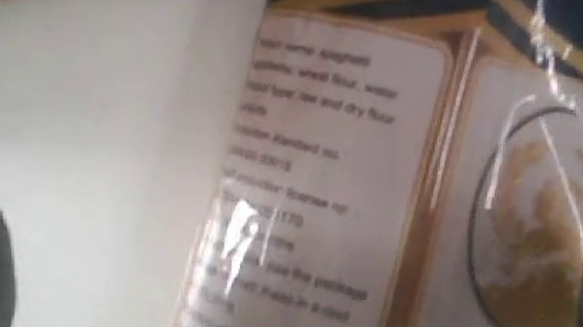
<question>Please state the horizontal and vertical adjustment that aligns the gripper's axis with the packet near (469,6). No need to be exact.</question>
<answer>right: 3 cm, up: 4 cm</answer>
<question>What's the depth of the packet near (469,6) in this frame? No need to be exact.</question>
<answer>13 cm</answer>
